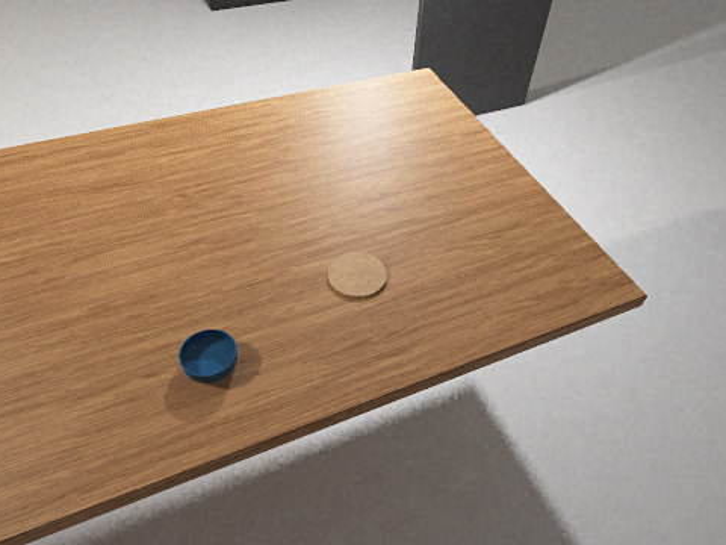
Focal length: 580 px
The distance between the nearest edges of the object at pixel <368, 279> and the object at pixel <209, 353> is 181 mm.
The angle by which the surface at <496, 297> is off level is 0°.
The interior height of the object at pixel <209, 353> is 16 mm.
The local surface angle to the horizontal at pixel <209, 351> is 0°.
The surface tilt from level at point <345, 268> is 0°.
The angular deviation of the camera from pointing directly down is 42°.
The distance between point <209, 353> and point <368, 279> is 273 mm.
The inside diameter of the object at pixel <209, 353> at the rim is 76 mm.
